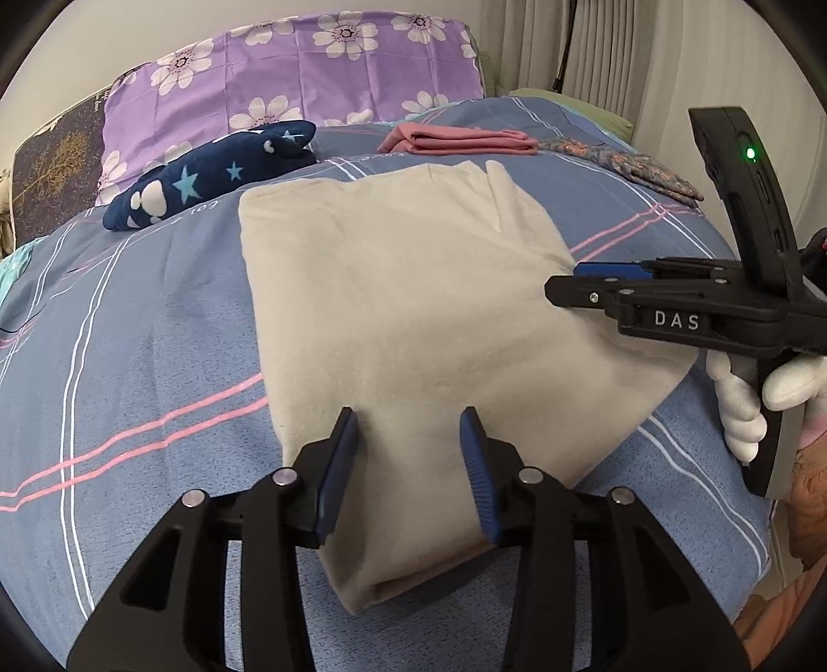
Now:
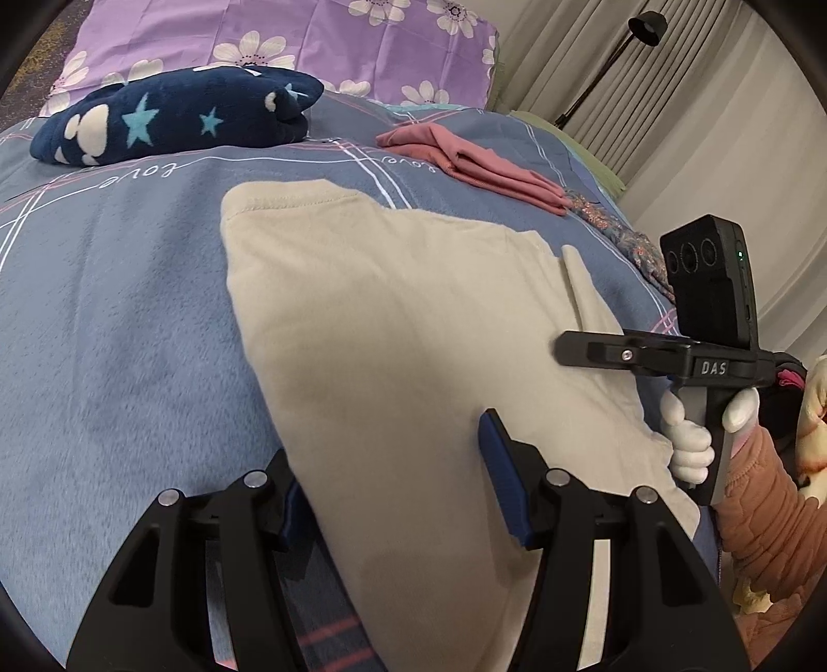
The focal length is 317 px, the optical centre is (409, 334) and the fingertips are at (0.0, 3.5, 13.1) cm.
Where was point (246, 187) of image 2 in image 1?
[248, 192]
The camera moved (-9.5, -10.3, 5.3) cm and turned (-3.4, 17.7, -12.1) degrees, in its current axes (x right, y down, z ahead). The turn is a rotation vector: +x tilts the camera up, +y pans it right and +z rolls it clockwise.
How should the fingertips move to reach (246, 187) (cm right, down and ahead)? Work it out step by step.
In image 1: (248, 192)
Lens distortion: too large to triangulate
Estimated depth ≈ 13.0 cm
Right of the camera ≈ -8.1 cm
Down from the camera ≈ -7.3 cm
From the fingertips = (right, down, depth) - fingertips = (-8.1, -7.3, 13.0) - (0.0, 3.5, 13.1) = (-8.1, -10.8, -0.1) cm
Between the fingers? no
